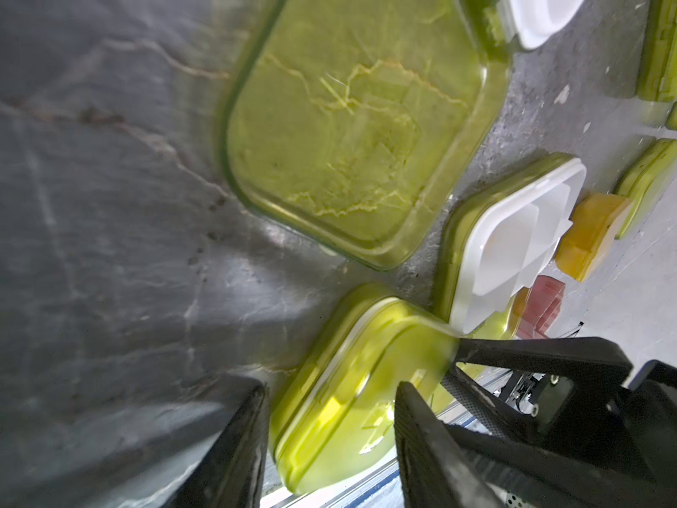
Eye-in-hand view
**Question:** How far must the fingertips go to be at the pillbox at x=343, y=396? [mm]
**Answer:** The gap is 10 mm.

